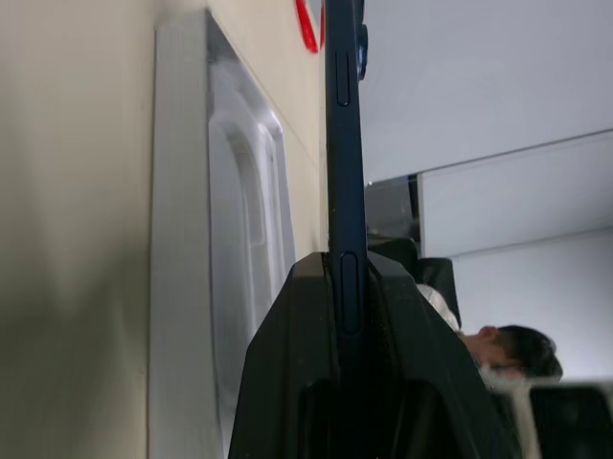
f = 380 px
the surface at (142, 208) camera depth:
12 centimeters.
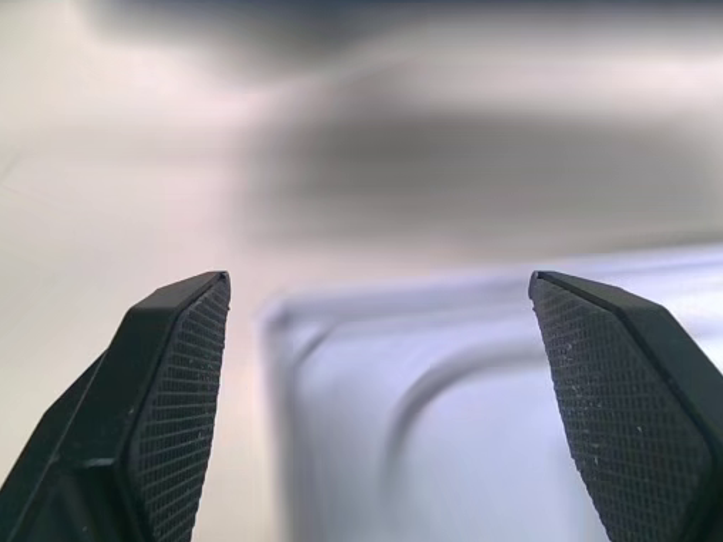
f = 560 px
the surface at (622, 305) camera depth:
8 centimeters.
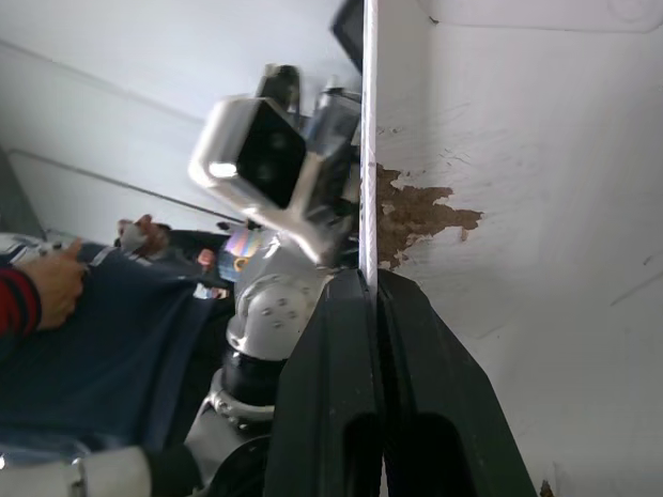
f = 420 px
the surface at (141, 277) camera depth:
96 centimeters.
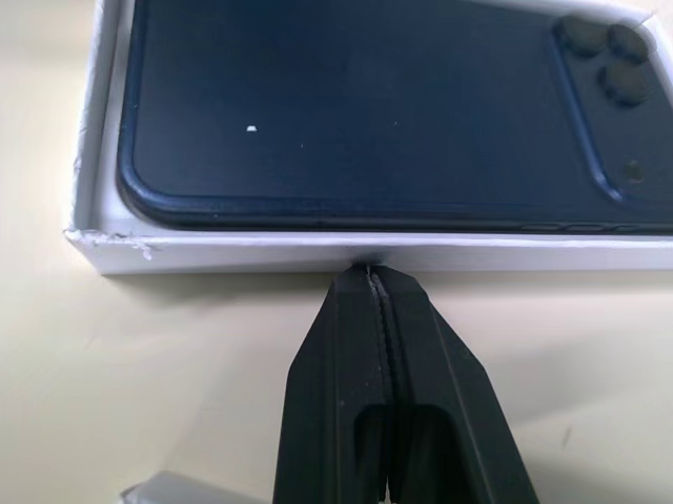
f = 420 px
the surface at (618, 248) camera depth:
11 centimeters.
